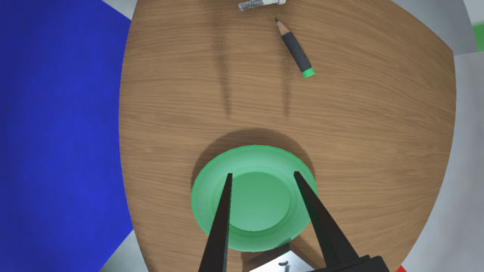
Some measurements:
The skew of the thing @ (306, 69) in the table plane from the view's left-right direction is 62 degrees.
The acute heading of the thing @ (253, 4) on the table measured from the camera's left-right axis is 20 degrees.
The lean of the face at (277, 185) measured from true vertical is 90 degrees.
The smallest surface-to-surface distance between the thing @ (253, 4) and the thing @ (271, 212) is 0.176 m.
